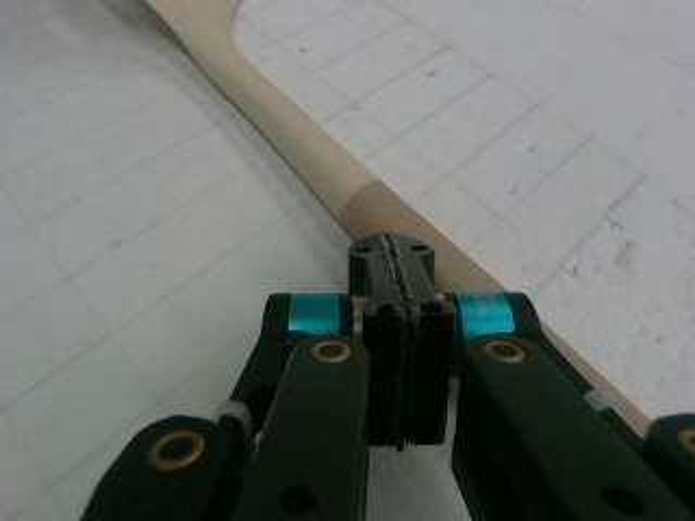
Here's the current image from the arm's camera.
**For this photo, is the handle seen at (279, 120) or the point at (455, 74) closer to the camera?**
The handle seen at (279, 120) is nearer the lens.

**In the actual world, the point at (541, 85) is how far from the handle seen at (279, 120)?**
Somewhere around 9.2cm.

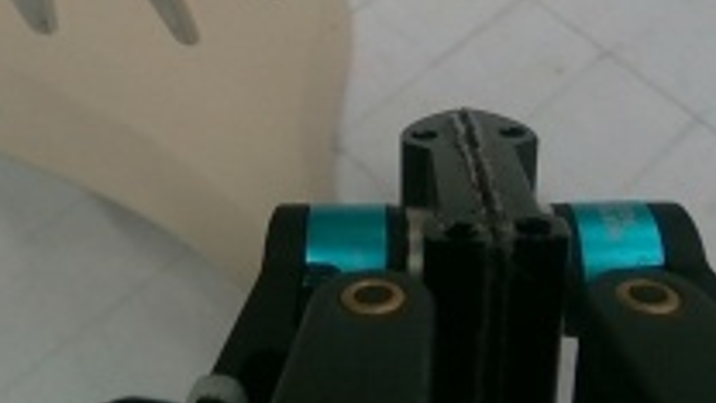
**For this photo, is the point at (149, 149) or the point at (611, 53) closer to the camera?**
The point at (149, 149) is nearer the lens.

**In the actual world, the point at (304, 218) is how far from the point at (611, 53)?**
Somewhere around 8.0cm.

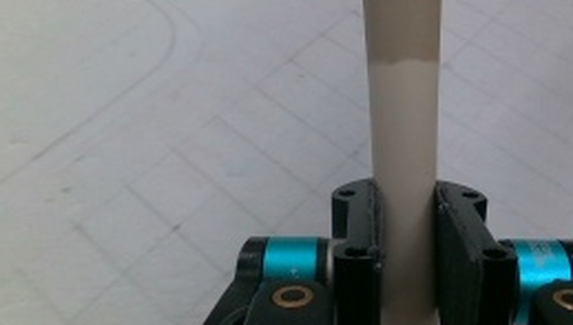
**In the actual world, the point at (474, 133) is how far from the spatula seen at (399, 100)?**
Somewhere around 10.2cm.

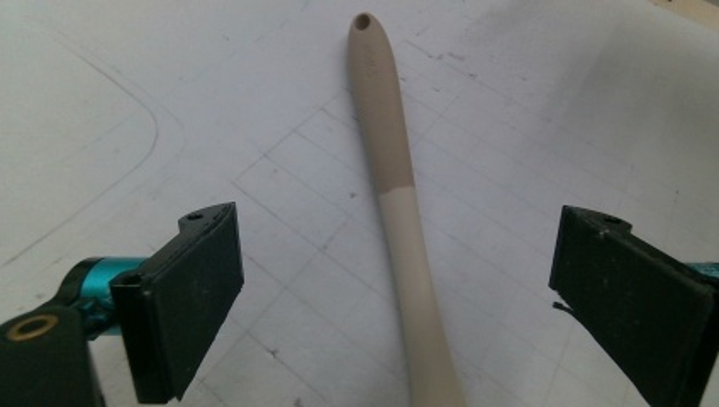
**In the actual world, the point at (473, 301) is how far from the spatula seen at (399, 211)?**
Somewhere around 4.6cm.

